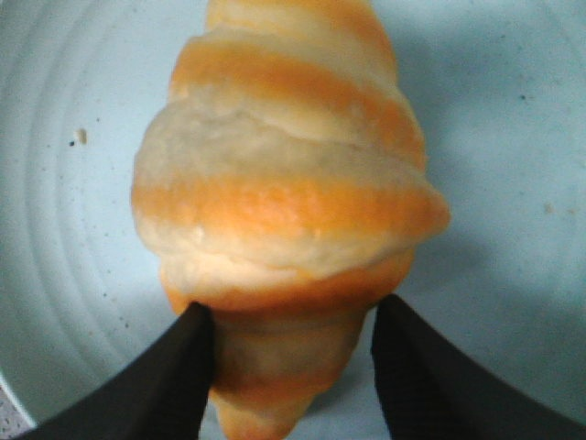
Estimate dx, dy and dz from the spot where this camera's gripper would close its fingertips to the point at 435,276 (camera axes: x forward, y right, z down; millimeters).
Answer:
(21, 42, -12)

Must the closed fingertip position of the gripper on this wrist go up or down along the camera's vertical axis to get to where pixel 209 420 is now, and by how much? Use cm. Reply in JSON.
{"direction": "down", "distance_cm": 3.1}

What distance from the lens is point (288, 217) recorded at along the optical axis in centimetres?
9.0

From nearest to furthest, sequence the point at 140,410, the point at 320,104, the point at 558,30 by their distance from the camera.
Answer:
the point at 140,410
the point at 320,104
the point at 558,30

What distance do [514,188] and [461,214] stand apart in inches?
0.69

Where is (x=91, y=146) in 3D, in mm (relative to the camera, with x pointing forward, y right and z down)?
(148, -67, -21)

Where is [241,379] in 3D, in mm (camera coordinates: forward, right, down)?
(107, -13, 40)

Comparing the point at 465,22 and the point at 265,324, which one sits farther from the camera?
the point at 465,22

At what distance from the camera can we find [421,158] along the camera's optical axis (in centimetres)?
11.1

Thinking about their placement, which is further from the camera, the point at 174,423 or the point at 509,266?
the point at 509,266

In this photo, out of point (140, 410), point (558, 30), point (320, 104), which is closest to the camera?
point (140, 410)

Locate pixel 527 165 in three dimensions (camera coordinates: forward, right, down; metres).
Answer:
(0.140, 0.071, -0.014)

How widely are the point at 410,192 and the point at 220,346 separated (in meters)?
0.058

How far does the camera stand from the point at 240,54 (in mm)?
104

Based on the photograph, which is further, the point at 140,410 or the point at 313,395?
the point at 313,395

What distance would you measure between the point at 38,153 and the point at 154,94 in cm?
4.1

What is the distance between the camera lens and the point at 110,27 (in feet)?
0.488

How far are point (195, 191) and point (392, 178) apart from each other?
43mm

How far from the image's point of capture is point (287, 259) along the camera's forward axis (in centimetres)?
9.3

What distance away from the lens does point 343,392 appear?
0.134 meters

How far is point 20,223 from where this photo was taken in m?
0.139

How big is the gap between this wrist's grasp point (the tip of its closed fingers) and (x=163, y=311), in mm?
48

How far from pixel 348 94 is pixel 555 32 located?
80mm

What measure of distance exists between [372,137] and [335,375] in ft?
0.192

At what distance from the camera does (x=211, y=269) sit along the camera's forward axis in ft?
0.327

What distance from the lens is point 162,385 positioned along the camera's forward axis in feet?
0.249

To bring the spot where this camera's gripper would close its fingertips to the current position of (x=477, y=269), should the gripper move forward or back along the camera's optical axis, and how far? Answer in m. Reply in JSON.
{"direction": "forward", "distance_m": 0.020}
